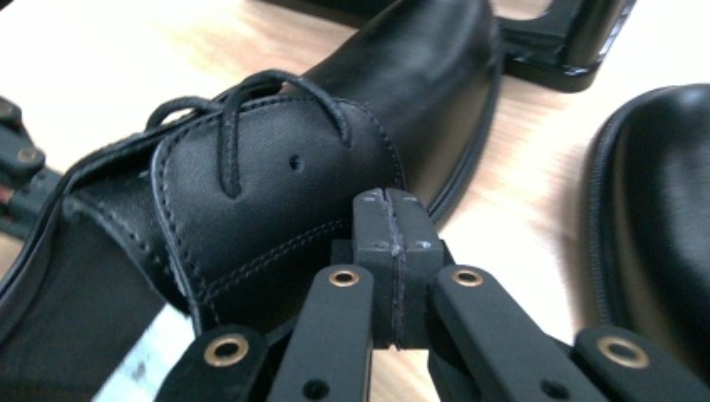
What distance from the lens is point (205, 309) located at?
0.074 metres

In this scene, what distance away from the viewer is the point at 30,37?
33.6 centimetres

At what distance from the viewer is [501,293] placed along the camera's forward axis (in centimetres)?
6.6

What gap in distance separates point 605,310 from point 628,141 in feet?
0.203

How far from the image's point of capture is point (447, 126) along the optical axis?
14.1 cm

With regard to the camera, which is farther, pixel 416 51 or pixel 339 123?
pixel 416 51

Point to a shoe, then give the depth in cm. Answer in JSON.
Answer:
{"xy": [662, 218], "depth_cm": 11.6}

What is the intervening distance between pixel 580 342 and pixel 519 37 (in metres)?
0.187

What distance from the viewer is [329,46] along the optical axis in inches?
9.60

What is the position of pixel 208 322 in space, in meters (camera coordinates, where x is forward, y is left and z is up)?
(0.075, 0.030, -0.025)

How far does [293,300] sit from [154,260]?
0.116 ft

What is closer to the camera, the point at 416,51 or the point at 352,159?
the point at 352,159

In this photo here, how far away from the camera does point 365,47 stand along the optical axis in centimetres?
14.0

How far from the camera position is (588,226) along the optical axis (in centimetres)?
13.7

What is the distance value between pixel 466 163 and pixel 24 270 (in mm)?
165

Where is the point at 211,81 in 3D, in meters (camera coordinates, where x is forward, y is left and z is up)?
(0.254, 0.100, 0.084)

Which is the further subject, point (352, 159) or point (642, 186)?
point (642, 186)

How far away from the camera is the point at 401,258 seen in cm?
7.8
